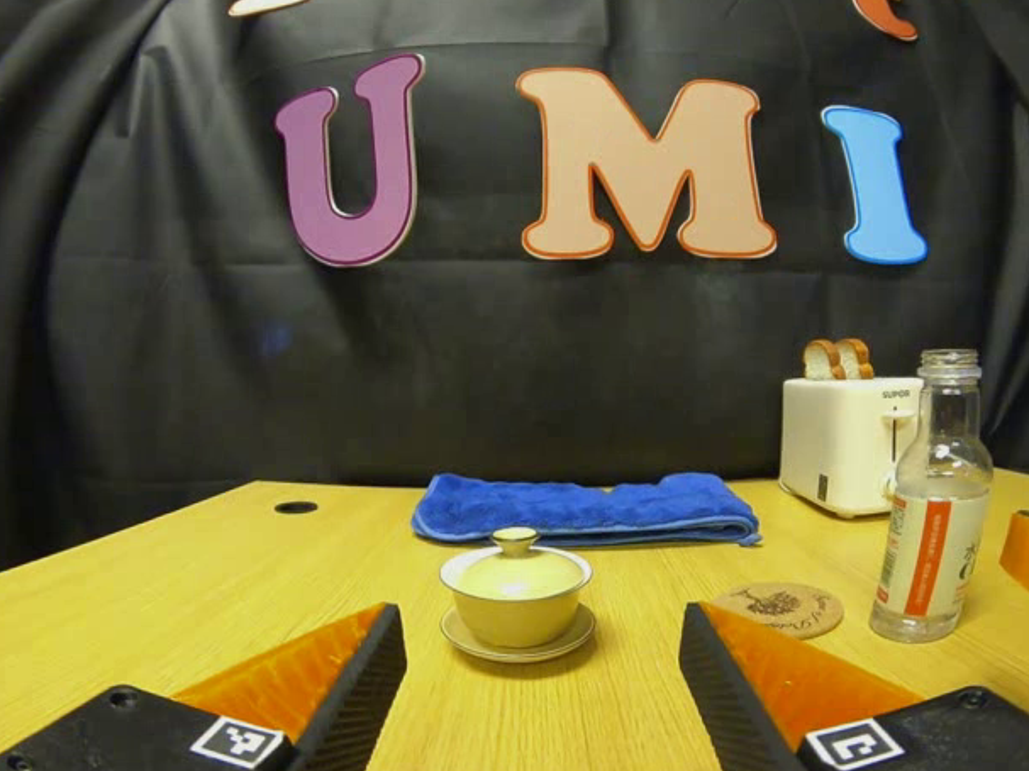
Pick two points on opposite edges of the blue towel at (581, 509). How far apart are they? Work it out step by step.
Actual span ≈ 32.7 cm
Endpoints: (417, 509), (750, 509)
Span in pixels = 750 - 417 = 333 px
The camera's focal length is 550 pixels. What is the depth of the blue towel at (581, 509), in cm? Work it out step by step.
Distance from the camera = focal length · actual span / span in pixels = 550 · 32.7 / 333 = 54.0 cm
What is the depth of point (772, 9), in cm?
65.7
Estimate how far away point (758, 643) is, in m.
0.119
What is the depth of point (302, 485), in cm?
73.3
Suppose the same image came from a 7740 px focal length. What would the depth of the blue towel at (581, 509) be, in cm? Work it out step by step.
Distance from the camera = focal length · actual span / span in pixels = 7740 · 32.7 / 333 = 760.1 cm
